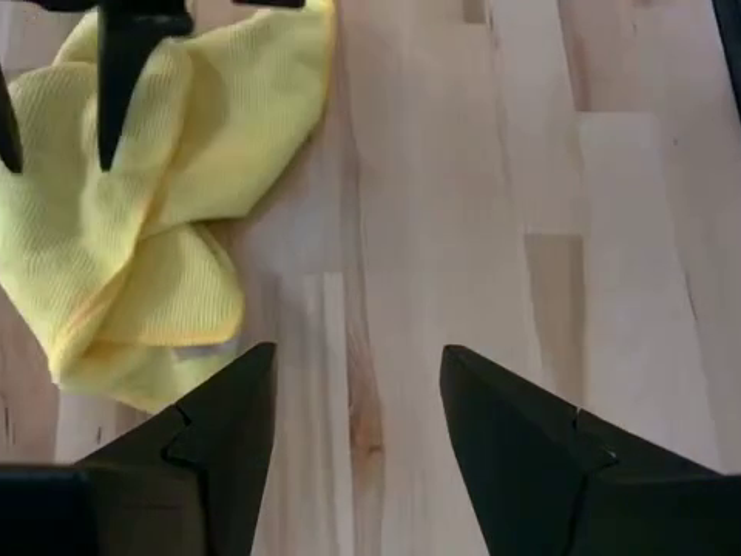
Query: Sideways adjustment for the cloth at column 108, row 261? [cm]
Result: 10.0 cm to the left.
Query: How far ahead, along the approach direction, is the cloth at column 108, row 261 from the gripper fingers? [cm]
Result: 10.2 cm.
